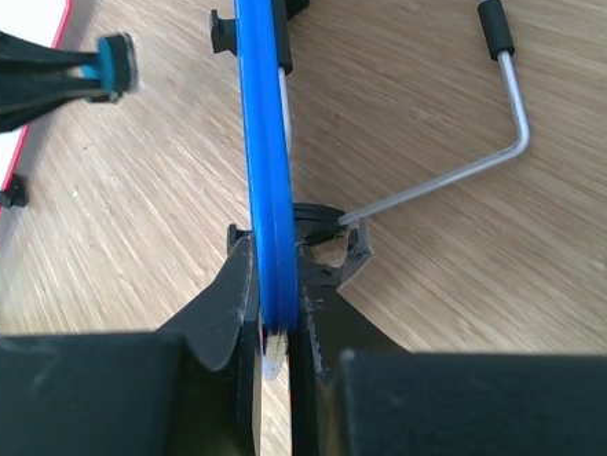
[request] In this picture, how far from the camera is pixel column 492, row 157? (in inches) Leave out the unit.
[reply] 9.0
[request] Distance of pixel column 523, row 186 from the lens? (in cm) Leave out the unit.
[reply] 21.8
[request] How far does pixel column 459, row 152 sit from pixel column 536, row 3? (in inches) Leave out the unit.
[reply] 2.8
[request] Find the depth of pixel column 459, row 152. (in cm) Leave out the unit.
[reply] 24.1
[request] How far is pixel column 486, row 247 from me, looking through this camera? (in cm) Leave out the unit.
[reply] 22.6
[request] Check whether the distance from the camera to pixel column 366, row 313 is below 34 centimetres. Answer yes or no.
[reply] Yes
